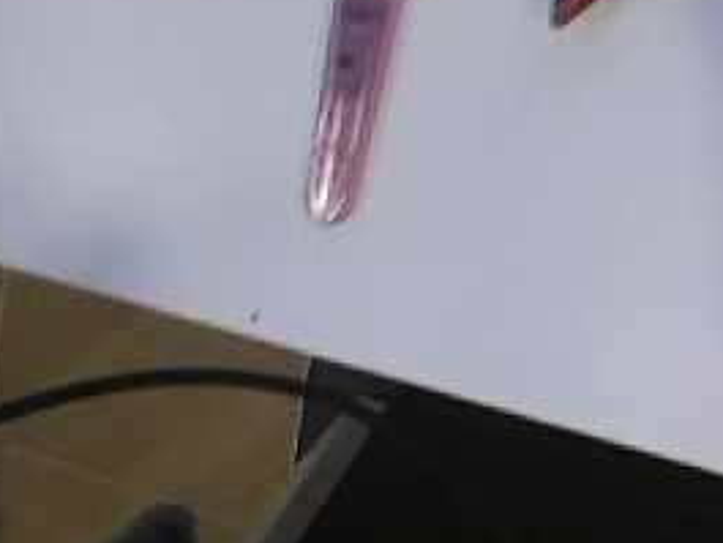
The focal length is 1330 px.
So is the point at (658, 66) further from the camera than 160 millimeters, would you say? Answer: yes
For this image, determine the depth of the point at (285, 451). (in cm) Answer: about 127.4 centimeters
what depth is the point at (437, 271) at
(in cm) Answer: about 36.4 centimeters
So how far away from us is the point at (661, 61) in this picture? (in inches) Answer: about 13.0 inches
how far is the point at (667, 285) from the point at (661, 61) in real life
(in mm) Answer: about 57 millimeters
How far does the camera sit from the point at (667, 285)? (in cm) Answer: about 33.5 centimeters
